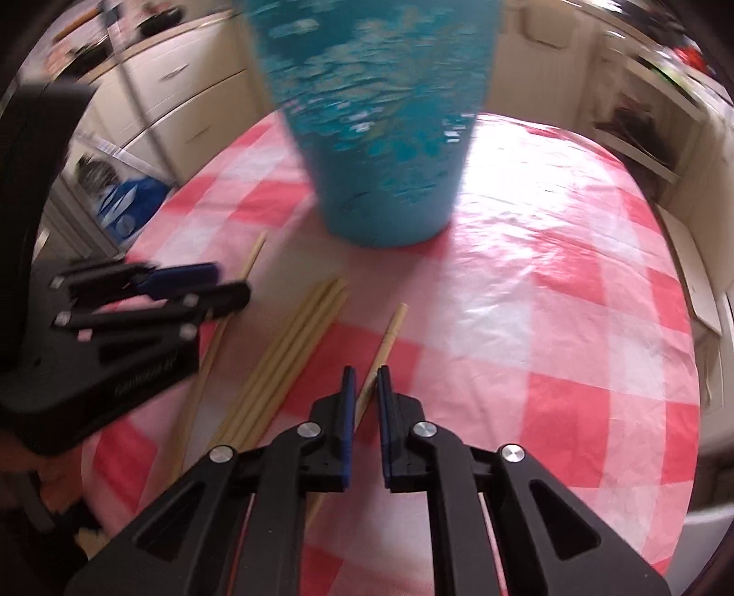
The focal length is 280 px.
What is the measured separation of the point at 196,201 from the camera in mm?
223

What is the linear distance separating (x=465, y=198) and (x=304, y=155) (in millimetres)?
123

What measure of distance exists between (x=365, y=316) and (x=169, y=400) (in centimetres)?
12.7

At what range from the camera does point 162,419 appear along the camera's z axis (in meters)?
0.122

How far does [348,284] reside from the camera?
16.0 cm

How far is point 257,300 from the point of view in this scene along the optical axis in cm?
16.0

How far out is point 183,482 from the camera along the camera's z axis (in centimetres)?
5.0

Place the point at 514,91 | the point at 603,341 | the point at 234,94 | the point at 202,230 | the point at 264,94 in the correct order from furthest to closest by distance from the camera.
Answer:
the point at 264,94
the point at 234,94
the point at 514,91
the point at 202,230
the point at 603,341

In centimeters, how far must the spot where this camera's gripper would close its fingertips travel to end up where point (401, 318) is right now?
3.8

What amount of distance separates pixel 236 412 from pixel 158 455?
6.2cm

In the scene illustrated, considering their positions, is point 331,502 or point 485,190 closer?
point 331,502

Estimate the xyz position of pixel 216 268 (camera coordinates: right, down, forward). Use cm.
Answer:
(-9.5, -2.4, 15.8)

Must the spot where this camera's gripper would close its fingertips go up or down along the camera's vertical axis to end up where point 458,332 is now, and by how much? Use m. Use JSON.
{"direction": "up", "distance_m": 0.023}

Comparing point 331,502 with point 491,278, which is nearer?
point 331,502

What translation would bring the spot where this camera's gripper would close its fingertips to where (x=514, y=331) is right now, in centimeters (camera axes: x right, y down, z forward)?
(7.7, -2.3, 0.6)

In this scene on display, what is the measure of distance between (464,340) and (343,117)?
11.8 centimetres

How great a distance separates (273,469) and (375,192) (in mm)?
126

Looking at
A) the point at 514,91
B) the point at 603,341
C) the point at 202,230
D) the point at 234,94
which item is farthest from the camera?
the point at 234,94

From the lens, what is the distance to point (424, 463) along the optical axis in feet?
0.230

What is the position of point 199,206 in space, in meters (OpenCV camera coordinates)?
(-0.157, -0.093, 0.217)

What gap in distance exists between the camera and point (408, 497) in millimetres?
99

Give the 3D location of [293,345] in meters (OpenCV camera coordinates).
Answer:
(-0.038, 0.020, 0.141)

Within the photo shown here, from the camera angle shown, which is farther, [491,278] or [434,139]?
[491,278]

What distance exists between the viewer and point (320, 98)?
0.089 metres

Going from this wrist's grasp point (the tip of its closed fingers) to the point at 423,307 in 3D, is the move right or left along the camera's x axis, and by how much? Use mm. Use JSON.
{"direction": "right", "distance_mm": 29}

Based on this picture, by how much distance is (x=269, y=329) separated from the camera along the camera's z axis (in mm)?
148

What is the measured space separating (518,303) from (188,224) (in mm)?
261
